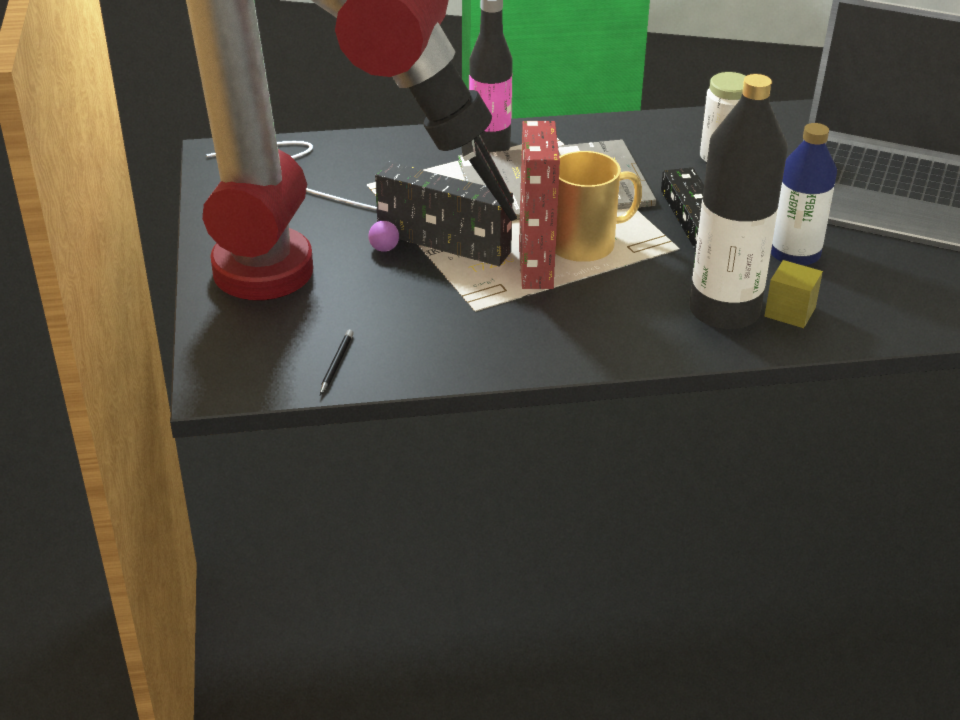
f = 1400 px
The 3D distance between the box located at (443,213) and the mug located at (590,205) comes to 0.2 meters.
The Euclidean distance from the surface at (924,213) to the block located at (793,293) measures 0.3 meters.
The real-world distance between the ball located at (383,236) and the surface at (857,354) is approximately 0.6 meters.
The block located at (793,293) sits 1.7 meters from the camera.
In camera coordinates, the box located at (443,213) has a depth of 1.8 meters.
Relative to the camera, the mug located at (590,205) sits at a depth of 1.8 meters.
